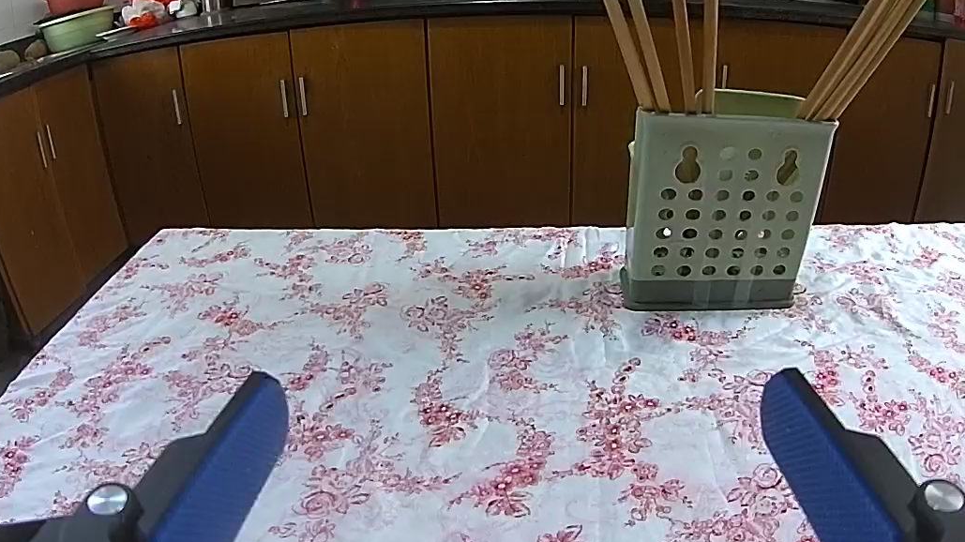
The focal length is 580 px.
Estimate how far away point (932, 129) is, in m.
1.397
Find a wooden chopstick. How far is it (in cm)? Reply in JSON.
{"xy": [631, 66], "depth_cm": 29.1}
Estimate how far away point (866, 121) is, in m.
1.398
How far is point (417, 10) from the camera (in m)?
1.293
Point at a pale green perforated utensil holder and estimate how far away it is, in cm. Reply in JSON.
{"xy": [725, 188], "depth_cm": 32.9}
